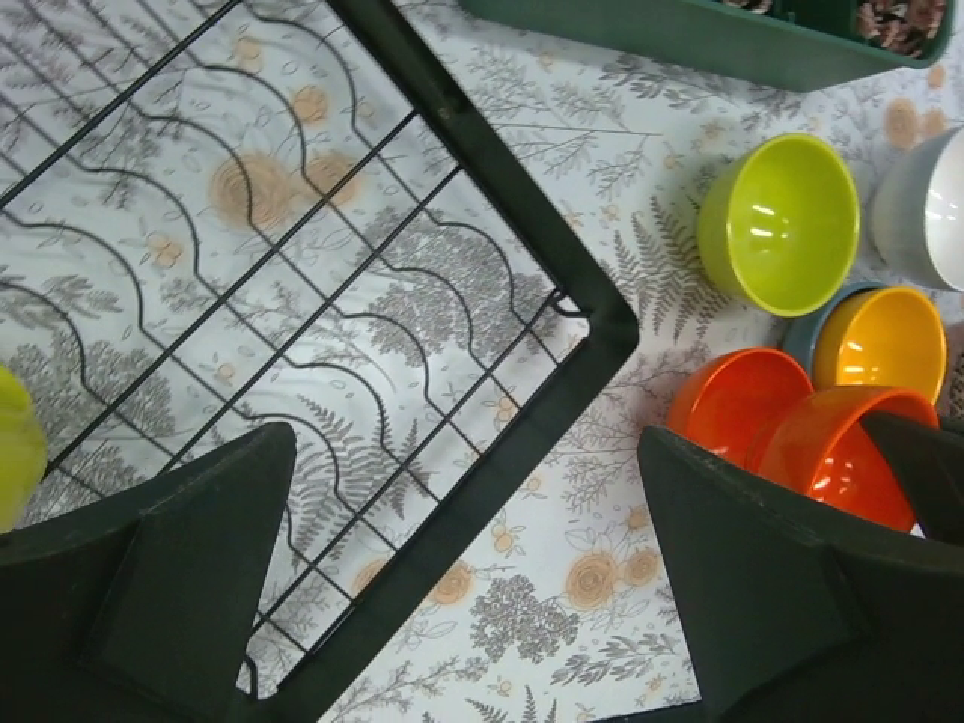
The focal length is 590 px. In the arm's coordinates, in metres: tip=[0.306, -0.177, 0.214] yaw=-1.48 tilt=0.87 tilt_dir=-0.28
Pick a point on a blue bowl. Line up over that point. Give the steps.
Blue bowl: pixel (805, 330)
Going straight down, the gripper lands at: (328, 371)
Gap right in the image ~ 0.322 m
Gap up in the image ~ 0.024 m
Image right, in the arm's axes = (cos(yaw), sin(yaw)) = (cos(-1.48), sin(-1.48)) = (0.091, -0.996)
Image up, in the arm's axes = (-sin(yaw), cos(yaw)) = (0.996, 0.091)
Move = gap right * image right + gap up * image up = 0.322 * (0.091, -0.996) + 0.024 * (0.996, 0.091) = (0.053, -0.319) m
Goal = tip + move = (0.306, -0.177) + (0.053, -0.319) = (0.359, -0.496) m
Length of the move = sqrt(0.053**2 + (-0.319)**2) = 0.323 m
Lined up to begin with (within 0.02 m)? 0.323 >= 0.02, so no
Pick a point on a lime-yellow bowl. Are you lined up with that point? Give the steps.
Lime-yellow bowl: pixel (777, 232)
Going straight down, the gripper lands at: (328, 371)
Gap right in the image ~ 0.296 m
Gap up in the image ~ 0.090 m
Image right, in the arm's axes = (cos(yaw), sin(yaw)) = (cos(-1.48), sin(-1.48)) = (0.091, -0.996)
Image up, in the arm's axes = (-sin(yaw), cos(yaw)) = (0.996, 0.091)
Move = gap right * image right + gap up * image up = 0.296 * (0.091, -0.996) + 0.090 * (0.996, 0.091) = (0.117, -0.287) m
Goal = tip + move = (0.306, -0.177) + (0.117, -0.287) = (0.423, -0.464) m
Length of the move = sqrt(0.117**2 + (-0.287)**2) = 0.310 m
Lined up (within 0.02 m)? 0.310 >= 0.02, so no
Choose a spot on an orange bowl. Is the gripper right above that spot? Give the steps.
Orange bowl: pixel (728, 399)
Going straight down, the gripper lands at: (328, 371)
Gap right in the image ~ 0.252 m
Gap up in the image ~ -0.022 m
Image right, in the arm's axes = (cos(yaw), sin(yaw)) = (cos(-1.48), sin(-1.48)) = (0.091, -0.996)
Image up, in the arm's axes = (-sin(yaw), cos(yaw)) = (0.996, 0.091)
Move = gap right * image right + gap up * image up = 0.252 * (0.091, -0.996) + (-0.022) * (0.996, 0.091) = (0.001, -0.253) m
Goal = tip + move = (0.306, -0.177) + (0.001, -0.253) = (0.307, -0.430) m
Length of the move = sqrt(0.001**2 + (-0.253)**2) = 0.253 m
Lined up (within 0.02 m)? 0.253 >= 0.02, so no
